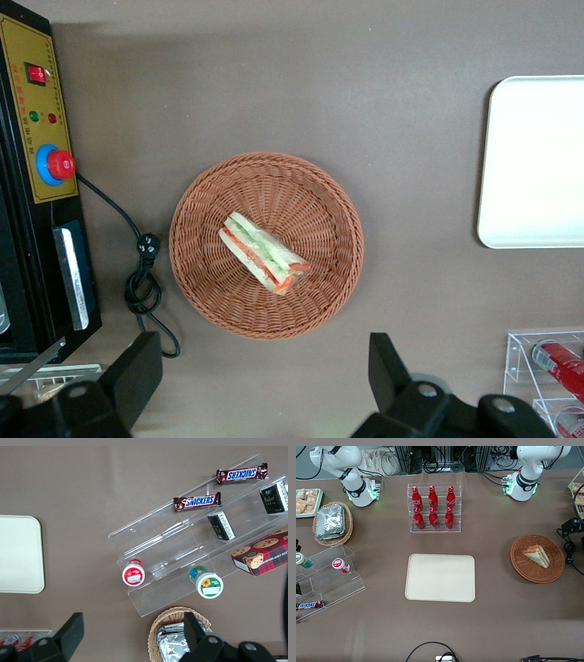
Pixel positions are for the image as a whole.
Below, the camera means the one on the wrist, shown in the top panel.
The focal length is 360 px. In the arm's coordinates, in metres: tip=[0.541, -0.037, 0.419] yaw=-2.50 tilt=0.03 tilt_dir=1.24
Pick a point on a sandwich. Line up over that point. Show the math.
Sandwich: at (264, 252)
Where the gripper would land: (290, 211)
Gap right in the picture ≈ -0.036 m
Gap up in the picture ≈ -0.047 m
Picture right, in the arm's axes = (cos(yaw), sin(yaw)) = (cos(-2.50), sin(-2.50)) = (-0.801, -0.598)
Picture up, in the arm's axes = (-sin(yaw), cos(yaw)) = (0.598, -0.801)
Move = gap right × picture right + gap up × picture up = -0.036 × (-0.801, -0.598) + (-0.047) × (0.598, -0.801) = (0.001, 0.059) m
Goal = tip + move = (0.541, -0.037) + (0.001, 0.059) = (0.542, 0.022) m
Distance to move = √(0.001² + 0.059²) = 0.059 m
Lined up before moving (within 0.02 m)? 0.059 ≥ 0.02, so no
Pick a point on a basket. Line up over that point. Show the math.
Basket: at (196, 264)
Where the gripper would land: (290, 211)
Gap right in the picture ≈ -0.152 m
Gap up in the picture ≈ -0.083 m
Picture right, in the arm's axes = (cos(yaw), sin(yaw)) = (cos(-2.50), sin(-2.50)) = (-0.801, -0.598)
Picture up, in the arm's axes = (-sin(yaw), cos(yaw)) = (0.598, -0.801)
Move = gap right × picture right + gap up × picture up = -0.152 × (-0.801, -0.598) + (-0.083) × (0.598, -0.801) = (0.072, 0.157) m
Goal = tip + move = (0.541, -0.037) + (0.072, 0.157) = (0.613, 0.120) m
Distance to move = √(0.072² + 0.157²) = 0.173 m
Lined up before moving (within 0.02 m)? 0.173 ≥ 0.02, so no
